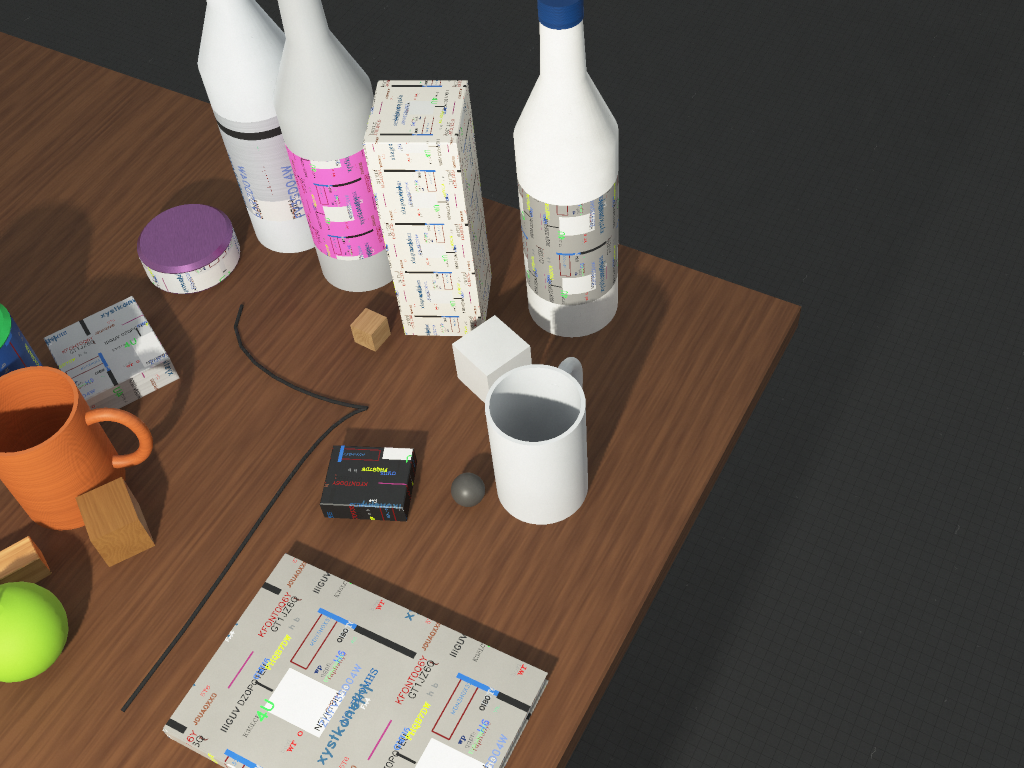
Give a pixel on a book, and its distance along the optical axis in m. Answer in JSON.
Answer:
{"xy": [352, 685], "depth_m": 0.769}

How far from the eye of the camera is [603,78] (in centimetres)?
248.9

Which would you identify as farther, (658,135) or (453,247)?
(658,135)

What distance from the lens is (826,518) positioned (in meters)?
1.796

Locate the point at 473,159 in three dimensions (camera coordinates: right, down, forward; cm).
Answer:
(-2.9, -17.1, 87.9)

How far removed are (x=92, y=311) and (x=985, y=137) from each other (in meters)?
1.883

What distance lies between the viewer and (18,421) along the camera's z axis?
87.2cm

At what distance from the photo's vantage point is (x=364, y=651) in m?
0.783

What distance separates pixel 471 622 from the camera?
0.806m

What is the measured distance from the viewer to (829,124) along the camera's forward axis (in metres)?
2.349

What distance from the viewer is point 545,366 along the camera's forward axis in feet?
2.653

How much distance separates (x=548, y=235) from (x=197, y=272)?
326 millimetres

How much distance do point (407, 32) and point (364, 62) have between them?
0.137 metres

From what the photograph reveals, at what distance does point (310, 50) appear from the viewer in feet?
2.727

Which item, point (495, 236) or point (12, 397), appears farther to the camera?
point (495, 236)

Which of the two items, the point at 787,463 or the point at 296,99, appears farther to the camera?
the point at 787,463

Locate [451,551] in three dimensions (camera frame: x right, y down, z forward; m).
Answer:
(-0.044, 0.122, 0.842)

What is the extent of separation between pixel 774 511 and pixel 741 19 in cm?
128.0

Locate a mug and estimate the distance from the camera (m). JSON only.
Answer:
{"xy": [537, 416], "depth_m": 0.855}
